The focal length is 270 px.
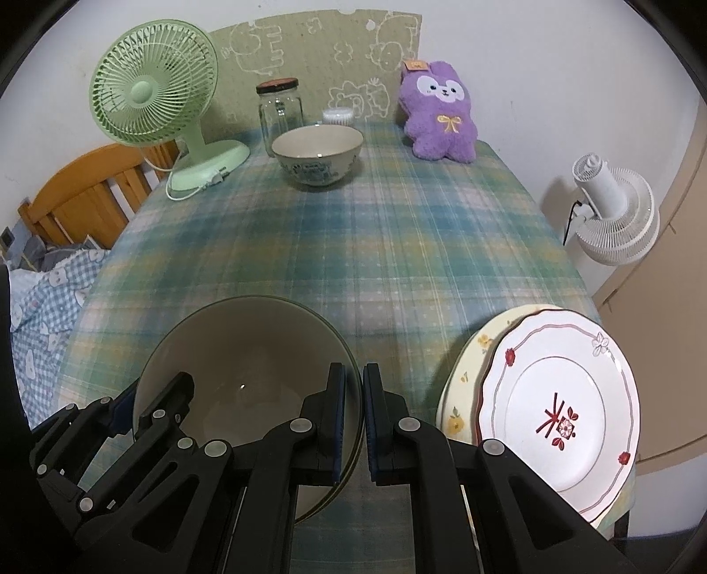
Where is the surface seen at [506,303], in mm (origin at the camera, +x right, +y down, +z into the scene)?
(158, 1, 247)

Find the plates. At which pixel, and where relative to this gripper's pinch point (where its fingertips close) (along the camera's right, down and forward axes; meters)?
[556,405], offset (0.163, 0.046, 0.031)

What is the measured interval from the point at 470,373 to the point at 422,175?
0.324m

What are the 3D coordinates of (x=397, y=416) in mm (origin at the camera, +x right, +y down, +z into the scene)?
(15, 37, 81)

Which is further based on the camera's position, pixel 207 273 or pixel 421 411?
pixel 207 273

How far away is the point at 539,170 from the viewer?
541mm

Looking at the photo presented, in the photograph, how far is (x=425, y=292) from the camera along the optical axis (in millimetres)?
256

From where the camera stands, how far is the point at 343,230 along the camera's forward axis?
307 mm

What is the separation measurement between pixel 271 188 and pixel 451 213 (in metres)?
0.256

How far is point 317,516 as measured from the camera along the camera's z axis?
0.150 meters

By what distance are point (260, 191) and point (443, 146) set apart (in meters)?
0.307

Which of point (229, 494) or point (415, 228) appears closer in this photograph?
point (229, 494)

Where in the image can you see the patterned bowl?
(317, 152)

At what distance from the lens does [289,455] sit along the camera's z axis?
0.061 metres

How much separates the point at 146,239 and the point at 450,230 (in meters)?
0.430

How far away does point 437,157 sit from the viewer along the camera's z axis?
404 millimetres

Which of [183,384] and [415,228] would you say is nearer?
[183,384]

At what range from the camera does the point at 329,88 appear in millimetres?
422

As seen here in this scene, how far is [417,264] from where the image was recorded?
10.89 inches
